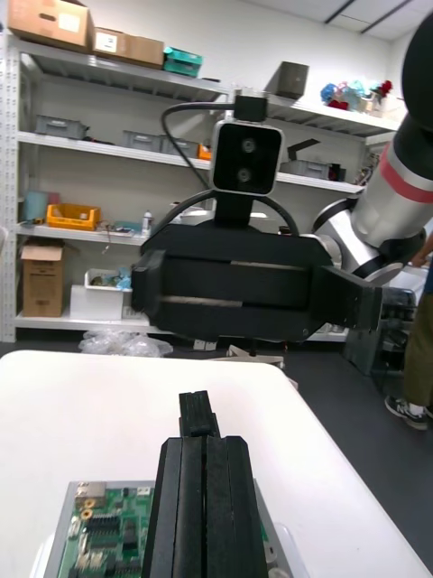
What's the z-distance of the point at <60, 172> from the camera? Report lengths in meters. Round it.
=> 2.8
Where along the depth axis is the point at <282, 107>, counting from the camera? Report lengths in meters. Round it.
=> 2.6
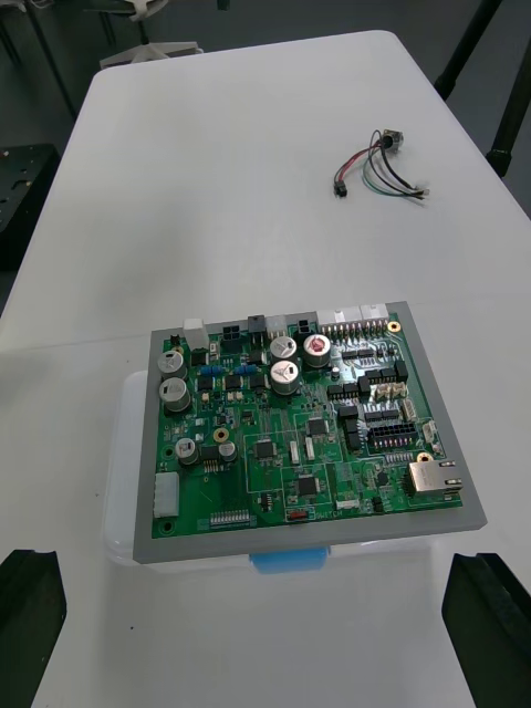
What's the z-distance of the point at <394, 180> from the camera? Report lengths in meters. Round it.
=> 0.7
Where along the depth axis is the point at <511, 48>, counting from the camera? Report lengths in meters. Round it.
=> 2.7
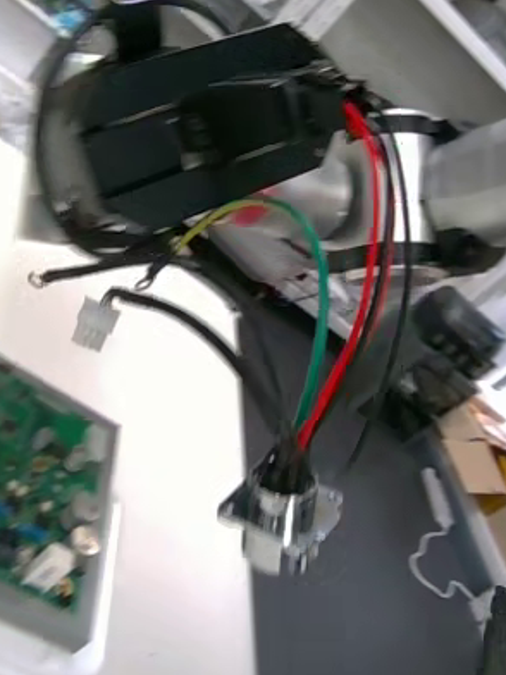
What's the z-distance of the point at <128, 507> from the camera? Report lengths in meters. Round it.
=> 0.6
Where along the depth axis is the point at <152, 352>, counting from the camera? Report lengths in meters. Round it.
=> 0.8
